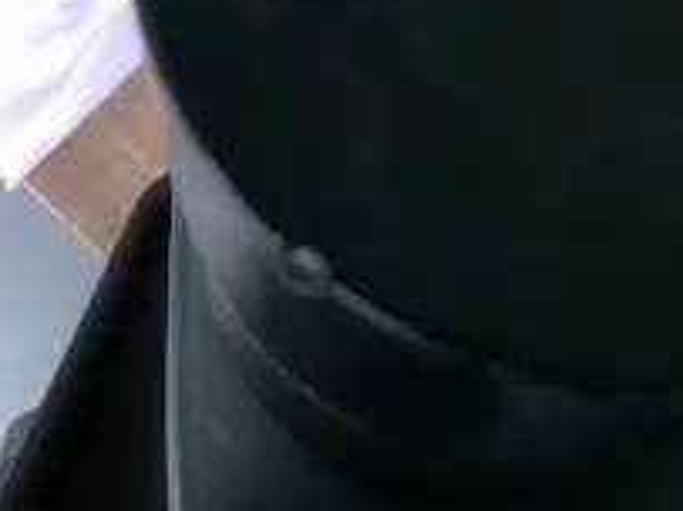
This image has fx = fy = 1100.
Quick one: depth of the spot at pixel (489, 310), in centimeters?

Roughly 4.5 centimeters

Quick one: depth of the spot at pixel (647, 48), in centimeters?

Roughly 4.7 centimeters

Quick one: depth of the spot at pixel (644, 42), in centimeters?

Roughly 4.7 centimeters

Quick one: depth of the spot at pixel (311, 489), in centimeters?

Roughly 6.7 centimeters

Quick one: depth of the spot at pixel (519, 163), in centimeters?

Roughly 4.6 centimeters

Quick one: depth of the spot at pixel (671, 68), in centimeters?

Roughly 4.7 centimeters

